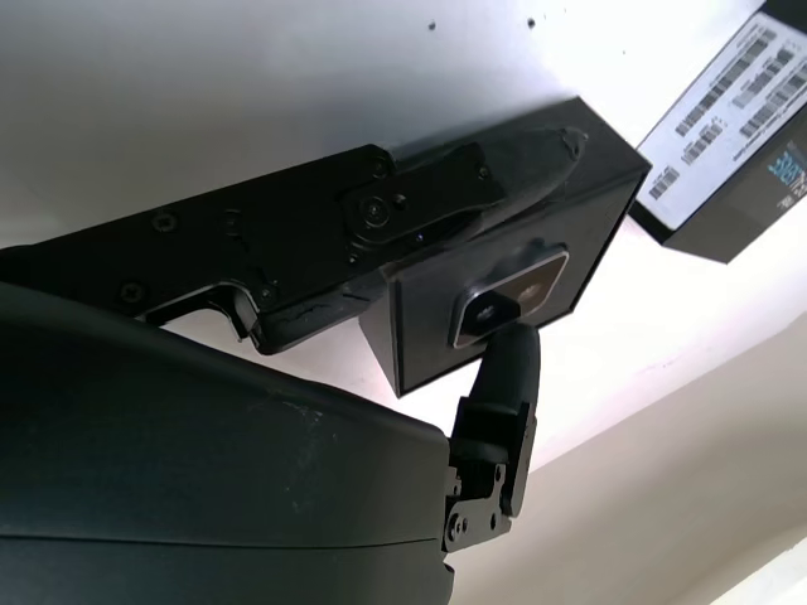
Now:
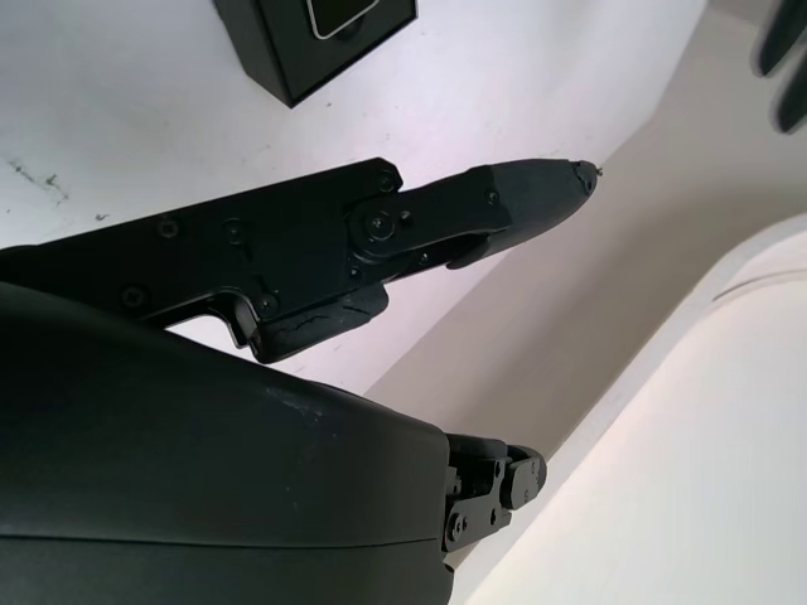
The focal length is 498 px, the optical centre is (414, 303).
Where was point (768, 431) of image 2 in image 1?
out of view
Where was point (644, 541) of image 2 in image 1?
out of view
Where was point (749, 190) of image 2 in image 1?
out of view
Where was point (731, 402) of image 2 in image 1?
out of view
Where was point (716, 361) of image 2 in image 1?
out of view
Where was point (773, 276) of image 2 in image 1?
out of view
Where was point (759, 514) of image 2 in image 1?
out of view
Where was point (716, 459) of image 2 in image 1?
out of view
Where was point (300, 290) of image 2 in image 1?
on the gripper
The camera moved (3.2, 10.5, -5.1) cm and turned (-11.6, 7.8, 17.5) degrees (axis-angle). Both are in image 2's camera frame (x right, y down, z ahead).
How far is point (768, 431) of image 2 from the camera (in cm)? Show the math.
Match in image 1: out of view, so can't triangulate
Depth by eye ≈ 94.0 cm
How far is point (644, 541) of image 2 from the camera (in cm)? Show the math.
Match in image 1: out of view, so can't triangulate
Depth by eye ≈ 86.3 cm
